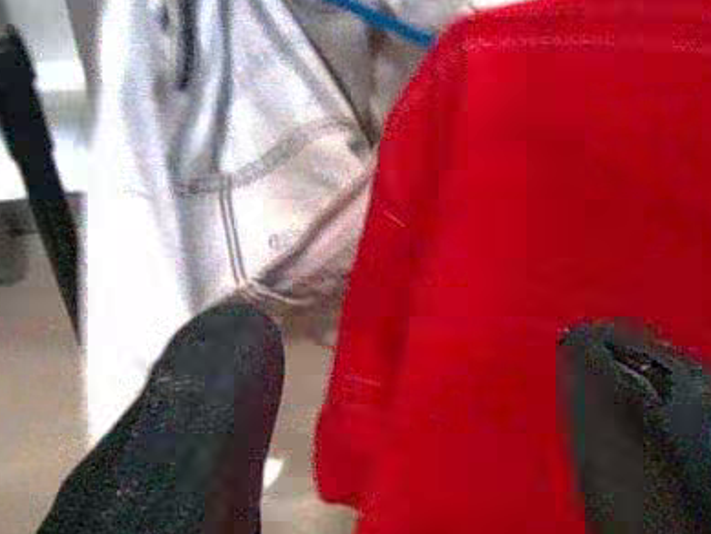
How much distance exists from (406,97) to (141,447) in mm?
183

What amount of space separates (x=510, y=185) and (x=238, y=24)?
0.290m

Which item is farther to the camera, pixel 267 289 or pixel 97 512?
pixel 267 289

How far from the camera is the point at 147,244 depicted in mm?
302

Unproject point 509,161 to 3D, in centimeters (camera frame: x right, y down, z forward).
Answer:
(4.3, -3.0, 21.2)

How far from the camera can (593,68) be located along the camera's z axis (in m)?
0.192

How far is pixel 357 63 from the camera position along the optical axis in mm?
438

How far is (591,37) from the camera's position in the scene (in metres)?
0.191

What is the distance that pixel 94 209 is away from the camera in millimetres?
284

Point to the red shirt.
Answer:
(679, 214)

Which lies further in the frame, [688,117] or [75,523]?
[688,117]

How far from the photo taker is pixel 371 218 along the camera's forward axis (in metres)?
0.257

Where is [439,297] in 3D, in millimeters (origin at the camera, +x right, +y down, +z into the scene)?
(27, 10, 236)

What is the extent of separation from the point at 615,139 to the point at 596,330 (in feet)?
0.371

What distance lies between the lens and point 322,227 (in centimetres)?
35.1

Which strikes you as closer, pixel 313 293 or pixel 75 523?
pixel 75 523

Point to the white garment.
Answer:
(242, 85)

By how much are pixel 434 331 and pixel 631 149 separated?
85mm

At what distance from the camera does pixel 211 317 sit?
94 mm
